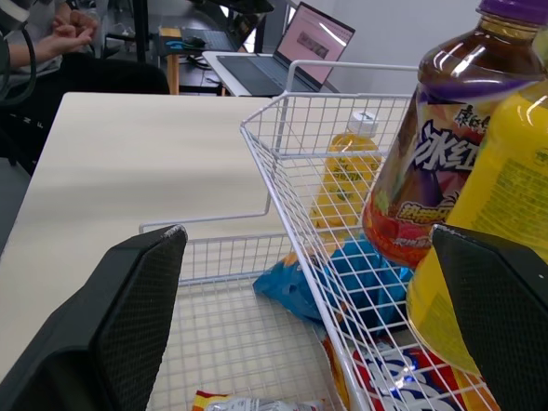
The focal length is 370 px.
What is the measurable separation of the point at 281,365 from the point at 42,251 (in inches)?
10.32

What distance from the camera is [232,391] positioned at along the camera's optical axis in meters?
0.279

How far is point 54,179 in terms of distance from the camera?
0.459 meters

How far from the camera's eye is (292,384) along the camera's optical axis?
0.940 ft

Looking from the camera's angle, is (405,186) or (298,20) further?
(298,20)

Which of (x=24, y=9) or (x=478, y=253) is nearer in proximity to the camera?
(x=478, y=253)

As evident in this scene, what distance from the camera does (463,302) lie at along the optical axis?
86mm

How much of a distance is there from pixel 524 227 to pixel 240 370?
241 mm

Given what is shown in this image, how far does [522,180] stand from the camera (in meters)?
0.116

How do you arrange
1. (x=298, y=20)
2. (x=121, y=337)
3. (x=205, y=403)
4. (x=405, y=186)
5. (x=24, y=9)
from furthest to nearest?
(x=298, y=20) → (x=24, y=9) → (x=205, y=403) → (x=405, y=186) → (x=121, y=337)

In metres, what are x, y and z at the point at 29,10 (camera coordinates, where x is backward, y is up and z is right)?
(-0.355, 0.189, -0.237)

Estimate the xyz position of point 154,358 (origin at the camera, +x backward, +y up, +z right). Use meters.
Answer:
(-0.078, -0.033, -0.025)

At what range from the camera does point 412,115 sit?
0.176m

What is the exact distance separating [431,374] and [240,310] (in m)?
0.175

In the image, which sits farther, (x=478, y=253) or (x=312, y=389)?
(x=312, y=389)

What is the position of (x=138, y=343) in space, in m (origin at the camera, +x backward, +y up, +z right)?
(-0.070, -0.026, -0.026)

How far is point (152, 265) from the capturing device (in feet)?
0.253

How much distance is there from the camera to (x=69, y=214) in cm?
41.4

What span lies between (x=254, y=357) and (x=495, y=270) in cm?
26.3

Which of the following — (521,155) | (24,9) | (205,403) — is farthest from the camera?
(24,9)

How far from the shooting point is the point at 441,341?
157mm

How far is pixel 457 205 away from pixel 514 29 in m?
0.077
